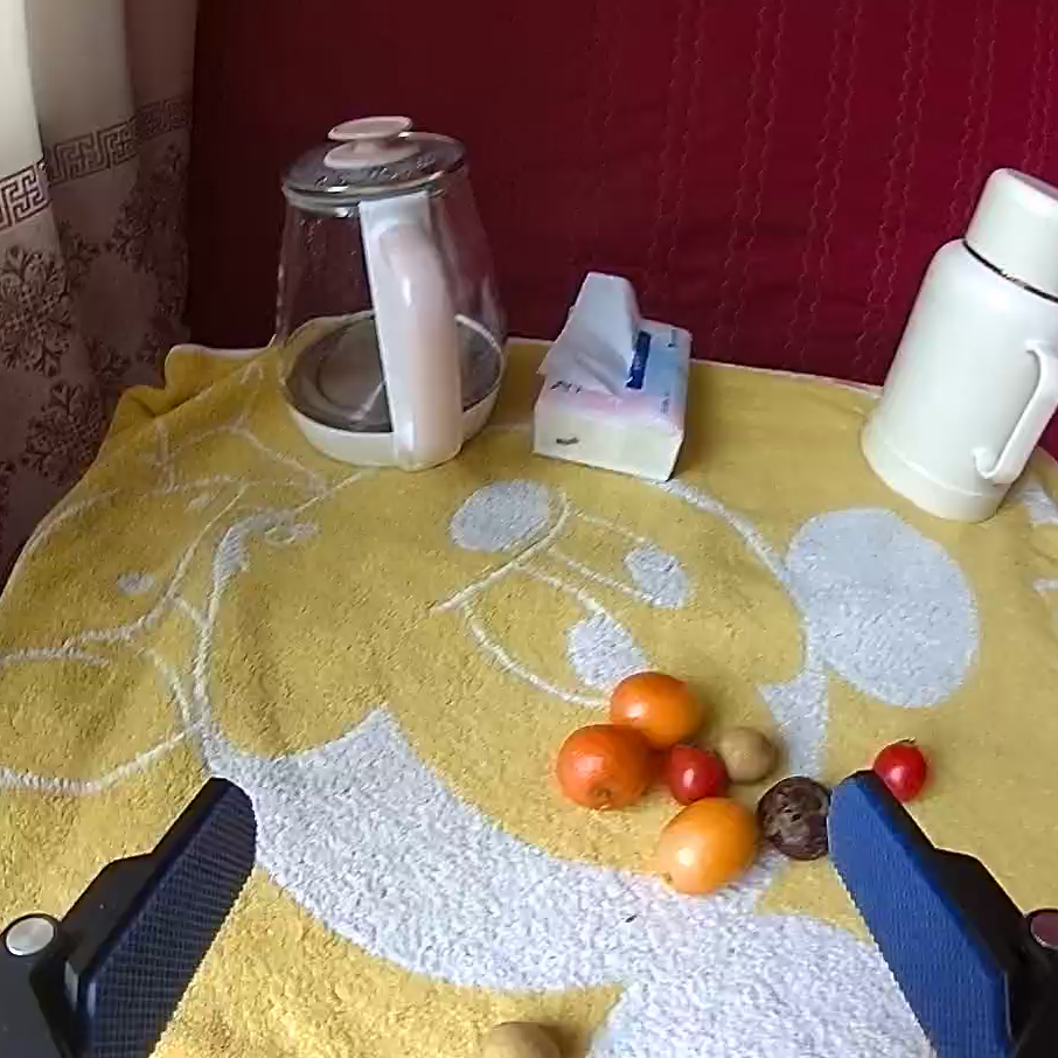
Between the yellow towel and the cherry tomato at pixel (900, 763), the one lying at greater depth is the yellow towel.
A straight line from the tissue pack at pixel (615, 373) to the yellow towel at pixel (382, 652) would be 23.5 centimeters long.
Side to side, the width of the tissue pack is about 9.5 centimeters.
